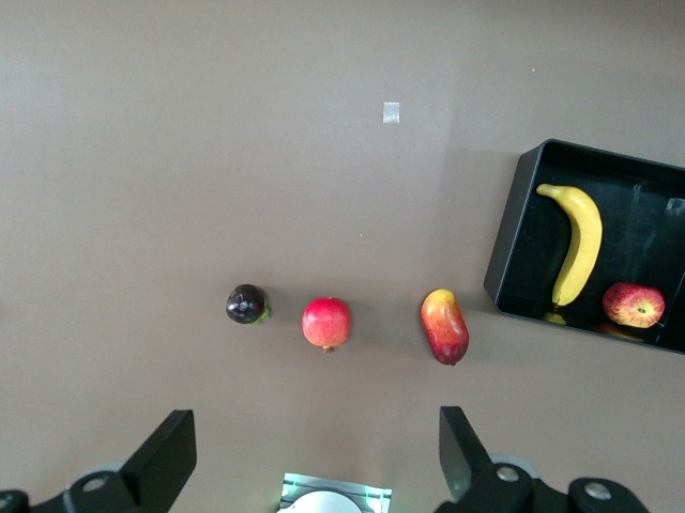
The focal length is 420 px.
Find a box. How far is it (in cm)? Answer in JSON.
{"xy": [638, 192], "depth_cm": 63.0}
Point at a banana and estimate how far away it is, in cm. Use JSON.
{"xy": [581, 211], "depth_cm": 60.2}
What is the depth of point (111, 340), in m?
0.718
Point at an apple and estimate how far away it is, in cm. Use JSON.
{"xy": [634, 305], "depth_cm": 59.8}
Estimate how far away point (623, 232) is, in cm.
64.2
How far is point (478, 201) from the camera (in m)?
0.644
